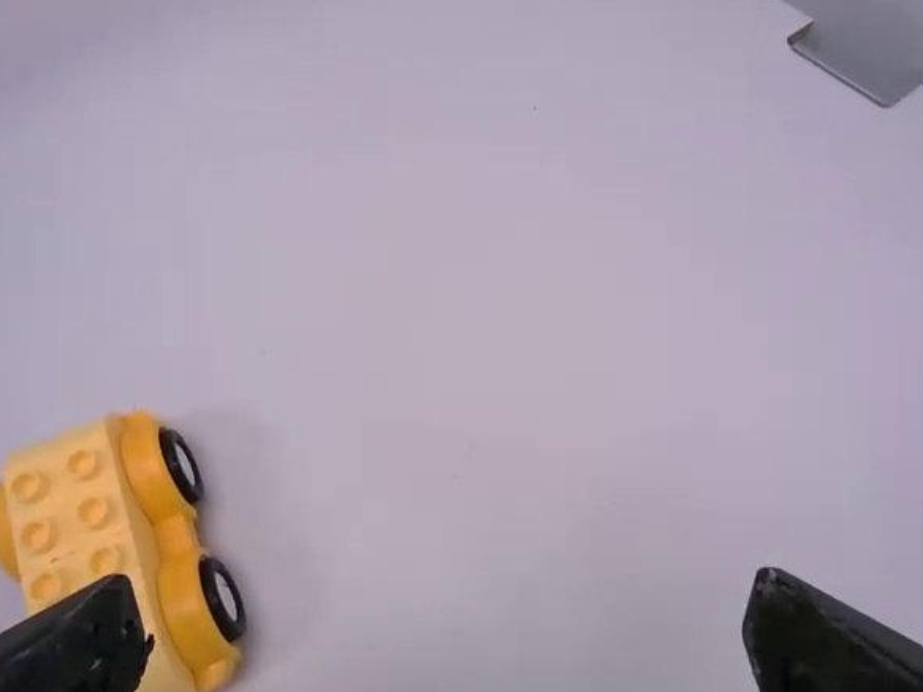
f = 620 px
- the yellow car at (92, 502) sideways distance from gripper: Left: 10.4 centimetres
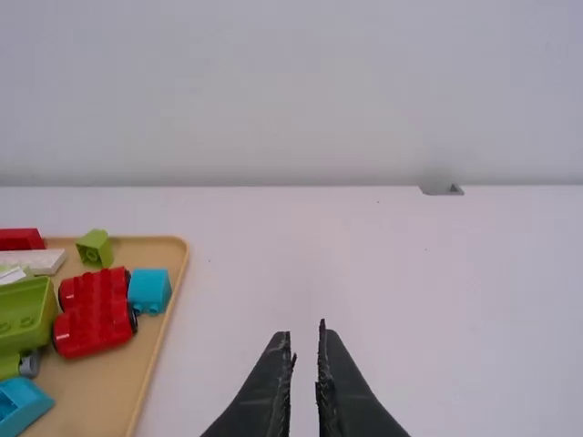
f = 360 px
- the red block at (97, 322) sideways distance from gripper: Left: 16.9 centimetres
